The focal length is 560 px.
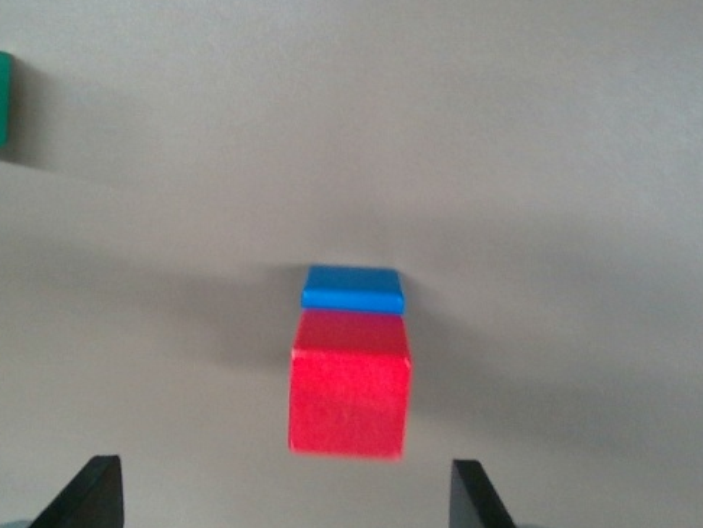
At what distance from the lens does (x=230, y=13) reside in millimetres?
282

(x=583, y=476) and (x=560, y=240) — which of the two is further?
(x=583, y=476)

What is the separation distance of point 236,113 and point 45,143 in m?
0.107

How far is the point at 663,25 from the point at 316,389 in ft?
0.812

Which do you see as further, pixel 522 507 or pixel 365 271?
pixel 522 507

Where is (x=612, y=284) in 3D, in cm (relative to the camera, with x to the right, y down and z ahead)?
(14.7, 1.1, 32.0)

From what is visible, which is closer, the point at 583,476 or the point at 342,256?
the point at 342,256

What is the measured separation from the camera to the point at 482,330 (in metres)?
0.327

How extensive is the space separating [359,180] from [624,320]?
0.565 ft

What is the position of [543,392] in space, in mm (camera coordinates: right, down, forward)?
(114, 77, 338)

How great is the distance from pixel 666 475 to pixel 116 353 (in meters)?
0.347

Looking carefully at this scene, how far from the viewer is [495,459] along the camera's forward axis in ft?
1.148

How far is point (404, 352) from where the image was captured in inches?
9.39

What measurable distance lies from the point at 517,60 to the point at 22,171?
0.272m

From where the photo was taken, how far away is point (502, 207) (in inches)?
12.15

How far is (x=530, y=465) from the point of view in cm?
35.1

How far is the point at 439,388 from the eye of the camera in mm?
337

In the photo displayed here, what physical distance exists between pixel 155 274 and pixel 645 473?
323mm

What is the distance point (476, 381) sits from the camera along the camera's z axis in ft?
1.102

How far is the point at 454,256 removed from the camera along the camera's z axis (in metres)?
0.316

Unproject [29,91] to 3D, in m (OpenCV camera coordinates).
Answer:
(-0.172, -0.092, 0.291)
